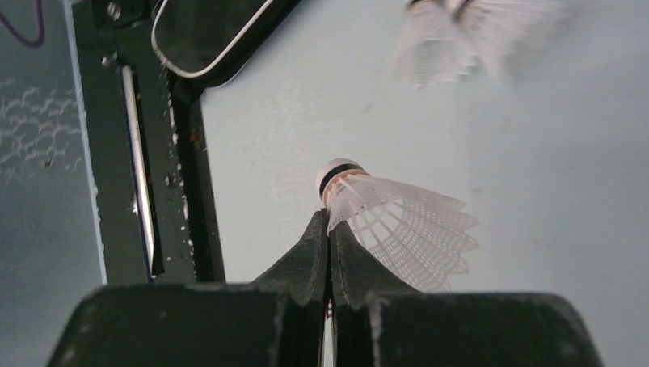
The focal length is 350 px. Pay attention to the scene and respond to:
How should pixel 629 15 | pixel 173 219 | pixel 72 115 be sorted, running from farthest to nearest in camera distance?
pixel 72 115, pixel 173 219, pixel 629 15

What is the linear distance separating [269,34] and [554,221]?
29.1 cm

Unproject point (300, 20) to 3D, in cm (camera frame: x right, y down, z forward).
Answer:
(-2.3, -15.3, 32.5)

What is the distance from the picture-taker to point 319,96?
32.1cm

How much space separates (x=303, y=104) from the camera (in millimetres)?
326

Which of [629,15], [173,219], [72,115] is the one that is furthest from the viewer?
[72,115]

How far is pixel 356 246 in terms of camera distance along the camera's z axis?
0.340ft

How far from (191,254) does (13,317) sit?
28.2 centimetres

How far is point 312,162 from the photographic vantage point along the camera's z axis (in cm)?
32.5

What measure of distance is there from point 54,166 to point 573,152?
538 millimetres

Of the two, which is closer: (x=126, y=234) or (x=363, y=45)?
(x=363, y=45)

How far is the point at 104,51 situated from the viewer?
1.287 ft

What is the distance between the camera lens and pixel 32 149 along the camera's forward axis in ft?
1.413

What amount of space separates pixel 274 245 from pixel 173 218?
119mm

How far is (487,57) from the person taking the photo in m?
0.247

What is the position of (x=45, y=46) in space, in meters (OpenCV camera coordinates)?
(-0.335, -0.165, 0.421)

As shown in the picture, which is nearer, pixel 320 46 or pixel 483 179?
pixel 483 179

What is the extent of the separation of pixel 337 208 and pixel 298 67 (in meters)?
0.217

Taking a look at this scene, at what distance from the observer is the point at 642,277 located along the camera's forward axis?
0.250 meters

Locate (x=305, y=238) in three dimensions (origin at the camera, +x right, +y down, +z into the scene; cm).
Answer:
(-0.6, 1.7, 11.0)

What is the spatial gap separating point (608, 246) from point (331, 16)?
0.295 metres

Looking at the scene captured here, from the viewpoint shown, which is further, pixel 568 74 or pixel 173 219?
pixel 173 219

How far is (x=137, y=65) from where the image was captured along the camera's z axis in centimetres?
38.3
